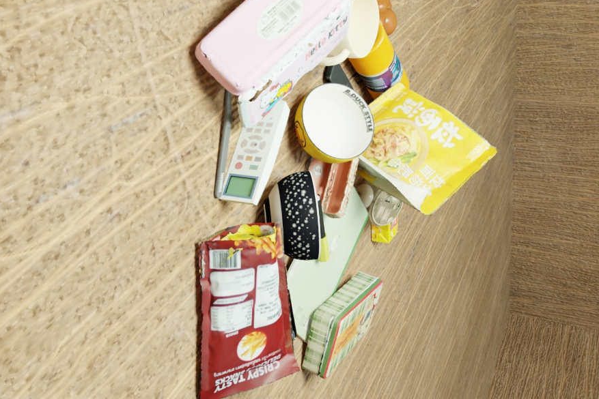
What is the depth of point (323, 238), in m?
0.926
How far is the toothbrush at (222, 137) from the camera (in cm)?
74.5
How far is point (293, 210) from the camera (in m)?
0.810
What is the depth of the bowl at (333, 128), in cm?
92.2
